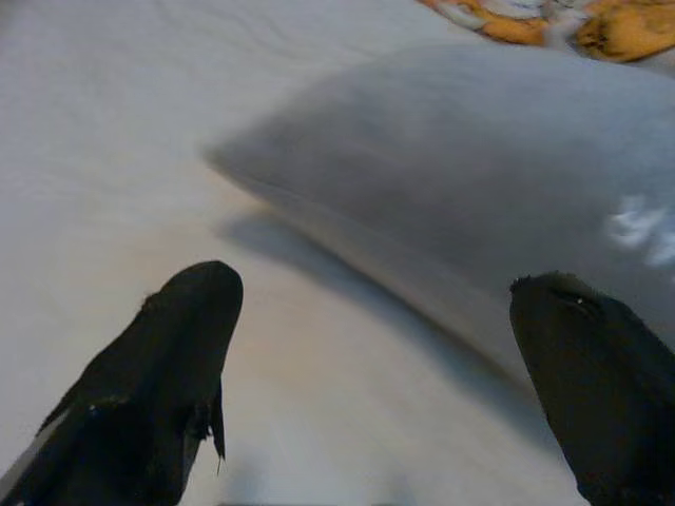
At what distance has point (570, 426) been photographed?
3.11 inches

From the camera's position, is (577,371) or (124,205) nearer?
(577,371)

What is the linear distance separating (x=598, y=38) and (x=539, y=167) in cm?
55.6

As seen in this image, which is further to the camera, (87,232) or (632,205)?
(87,232)

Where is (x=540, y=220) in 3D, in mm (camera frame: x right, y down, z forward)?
(95, -17, 200)

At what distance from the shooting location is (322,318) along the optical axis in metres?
0.318

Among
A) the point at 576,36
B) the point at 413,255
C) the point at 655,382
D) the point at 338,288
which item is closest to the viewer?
the point at 655,382

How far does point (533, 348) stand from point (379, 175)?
0.529 ft

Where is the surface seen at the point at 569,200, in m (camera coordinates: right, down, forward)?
(0.106, -0.026, 0.196)

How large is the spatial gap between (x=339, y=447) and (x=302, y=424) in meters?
0.026

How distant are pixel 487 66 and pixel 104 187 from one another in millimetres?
352

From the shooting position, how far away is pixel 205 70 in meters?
0.588

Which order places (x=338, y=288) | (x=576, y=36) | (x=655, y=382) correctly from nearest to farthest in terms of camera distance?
1. (x=655, y=382)
2. (x=338, y=288)
3. (x=576, y=36)

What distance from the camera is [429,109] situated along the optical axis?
0.773ft

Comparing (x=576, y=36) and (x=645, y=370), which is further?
(x=576, y=36)

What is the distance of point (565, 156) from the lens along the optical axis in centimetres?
20.3

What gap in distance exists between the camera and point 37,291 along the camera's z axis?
1.054 feet

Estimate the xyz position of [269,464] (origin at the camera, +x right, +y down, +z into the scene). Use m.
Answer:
(-0.039, 0.119, 0.248)

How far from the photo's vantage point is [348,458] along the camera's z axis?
25.3cm

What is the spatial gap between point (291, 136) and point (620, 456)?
0.238m

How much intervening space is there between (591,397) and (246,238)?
324mm

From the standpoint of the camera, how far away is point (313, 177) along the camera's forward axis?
0.260m

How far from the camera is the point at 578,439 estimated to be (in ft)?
0.251
